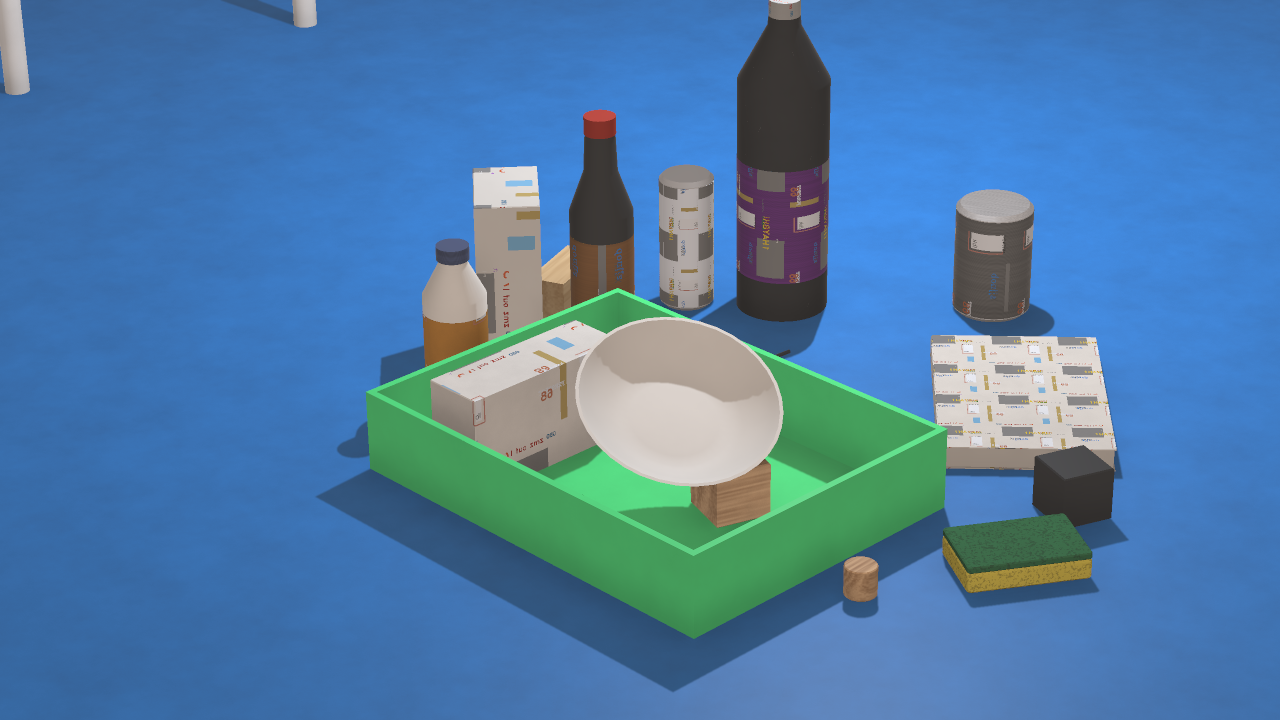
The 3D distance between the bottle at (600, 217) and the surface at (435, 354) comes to 0.20 m.
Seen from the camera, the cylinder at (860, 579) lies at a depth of 2.36 m.
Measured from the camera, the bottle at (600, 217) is 2.71 m away.
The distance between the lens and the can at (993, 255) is 2.80 m.
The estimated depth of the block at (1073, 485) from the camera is 2.45 m.
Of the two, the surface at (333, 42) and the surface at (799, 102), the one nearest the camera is the surface at (799, 102).
